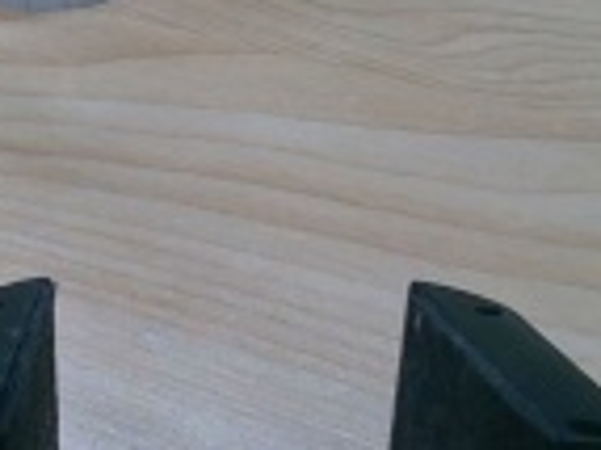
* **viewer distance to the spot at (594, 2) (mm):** 236
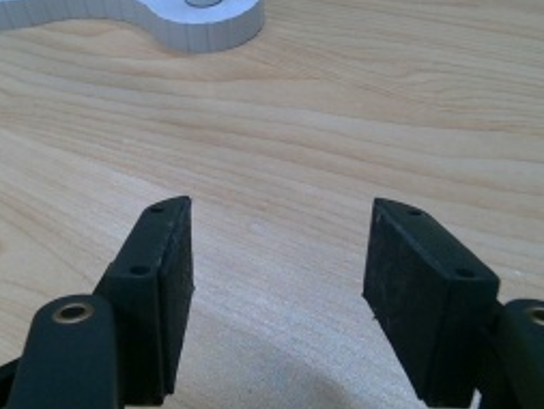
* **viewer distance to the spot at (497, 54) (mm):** 226
